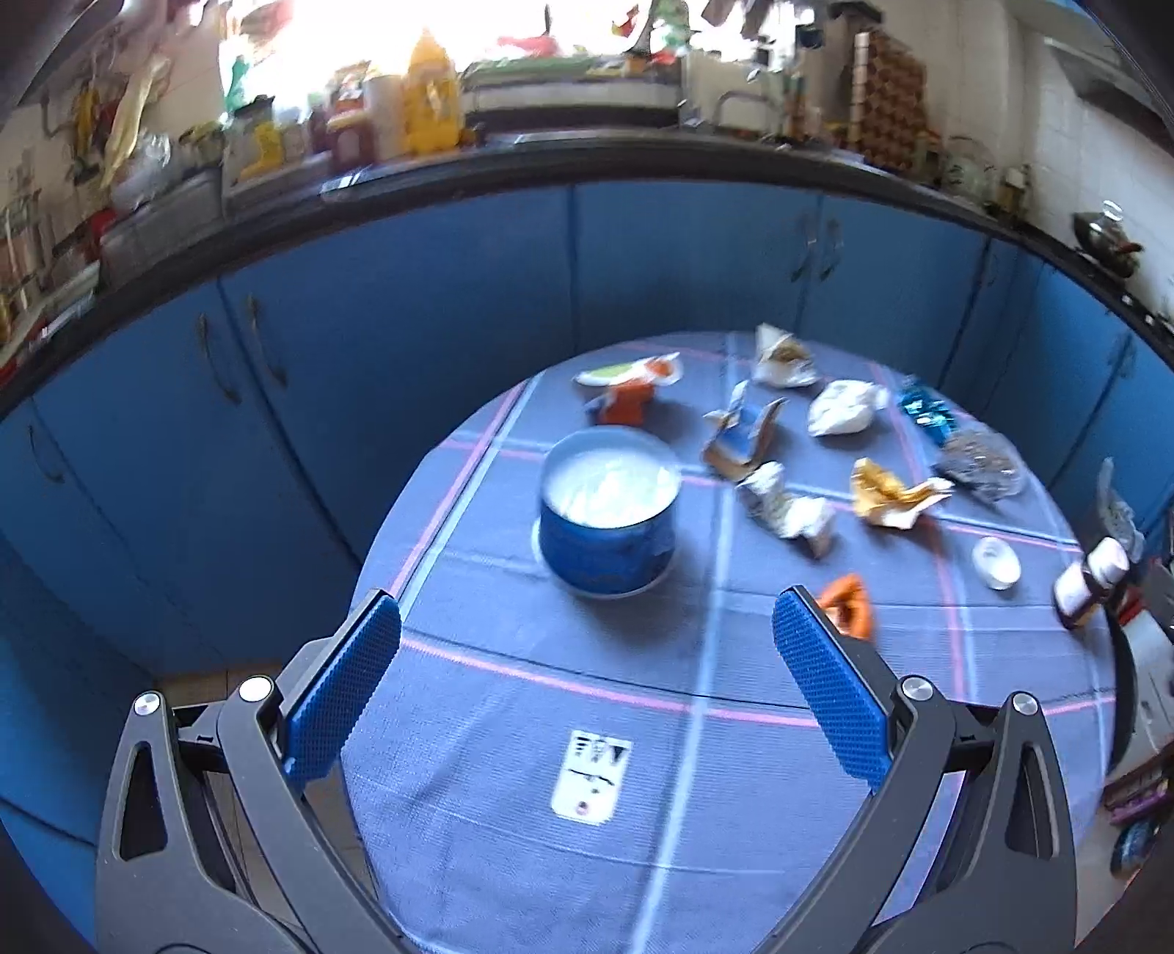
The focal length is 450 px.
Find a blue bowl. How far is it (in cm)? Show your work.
Pixel: (609, 492)
Edges: (601, 596), (615, 426)
Size in the image = sqrt((615 - 601)^2 + (596 - 426)^2) = 171 px
True size: about 9.2 cm
Distance from the camera = focal length * true size / size in the image = 450 * 9.2 / 171 = 24.2 cm
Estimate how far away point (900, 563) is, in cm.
23.6
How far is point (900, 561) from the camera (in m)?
0.237
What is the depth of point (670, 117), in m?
0.769
